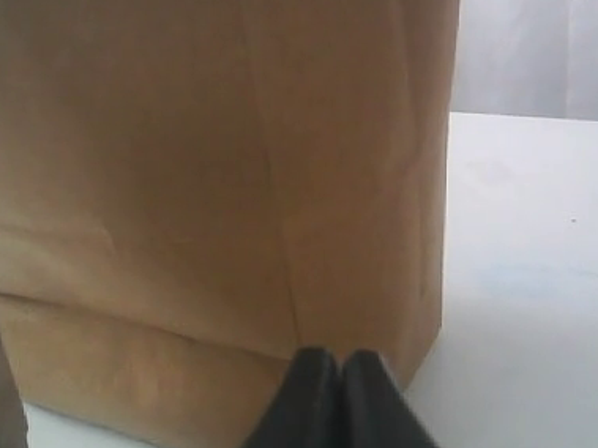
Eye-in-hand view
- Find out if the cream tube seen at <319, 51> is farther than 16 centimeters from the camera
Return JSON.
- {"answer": null}
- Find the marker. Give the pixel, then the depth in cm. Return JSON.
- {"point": null, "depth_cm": null}
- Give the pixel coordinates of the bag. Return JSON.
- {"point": [149, 93]}
